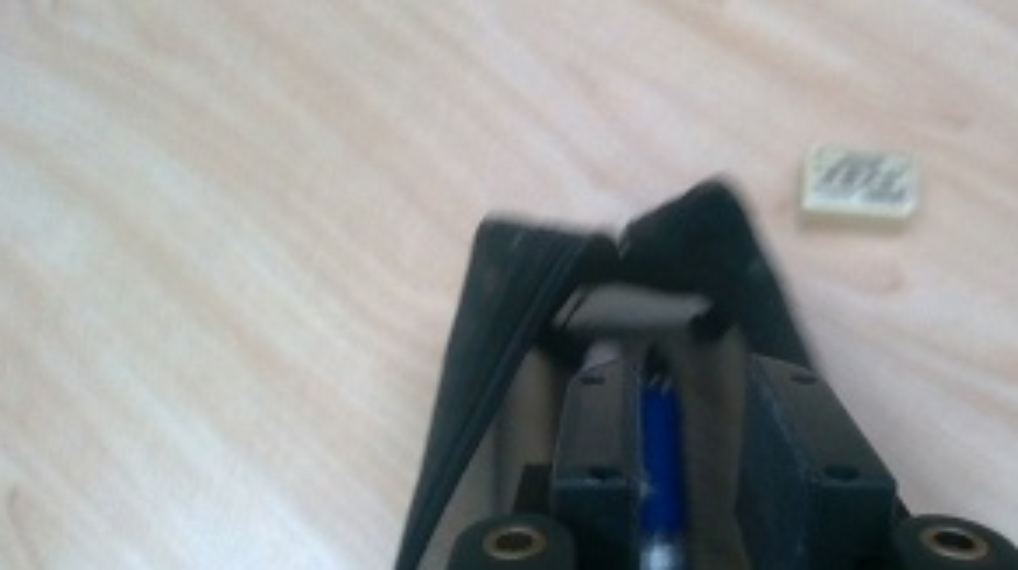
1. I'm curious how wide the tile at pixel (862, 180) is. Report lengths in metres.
It measures about 0.023 m.
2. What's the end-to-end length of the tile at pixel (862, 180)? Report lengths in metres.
Looks like 0.035 m.
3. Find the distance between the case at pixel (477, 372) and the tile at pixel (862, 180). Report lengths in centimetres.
Looks like 14.0 cm.
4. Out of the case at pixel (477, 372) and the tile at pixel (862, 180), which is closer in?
Should be the case.
